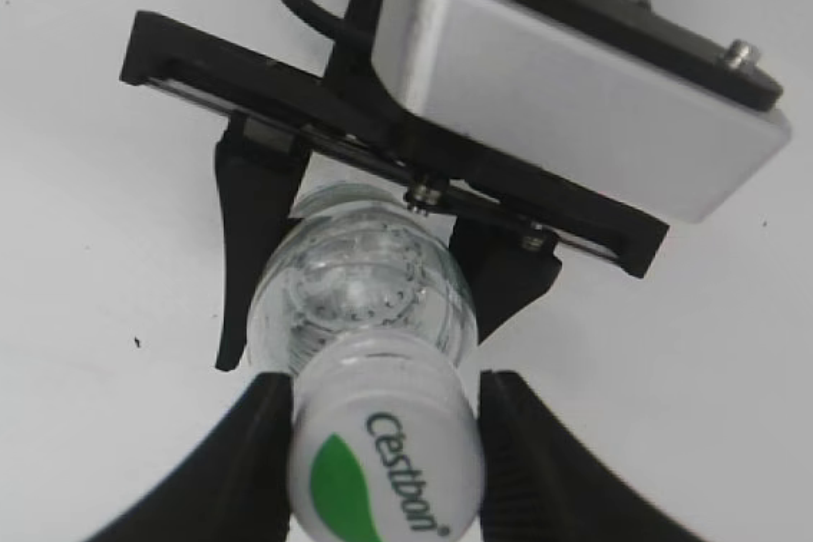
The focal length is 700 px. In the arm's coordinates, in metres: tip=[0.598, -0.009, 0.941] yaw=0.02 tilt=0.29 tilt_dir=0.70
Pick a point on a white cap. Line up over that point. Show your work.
White cap: pixel (384, 469)
Where the gripper would land: (388, 426)
Error right in the image ≈ -0.004 m
Error up in the image ≈ 0.000 m
Image right, in the arm's axes = (cos(yaw), sin(yaw)) = (cos(0.02), sin(0.02)) = (1.000, 0.020)
Image up, in the arm's axes = (-sin(yaw), cos(yaw)) = (-0.020, 1.000)
Move = error right * image right + error up * image up = -0.004 * (1.000, 0.020) + 0.000 * (-0.020, 1.000) = (-0.004, 0.000) m
Goal = tip + move = (0.598, -0.009) + (-0.004, 0.000) = (0.594, -0.009) m
Distance to move = sqrt((-0.004)^2 + 0.000^2) = 0.004 m
Lined up already (within 0.02 m)? 0.004 < 0.02, so yes
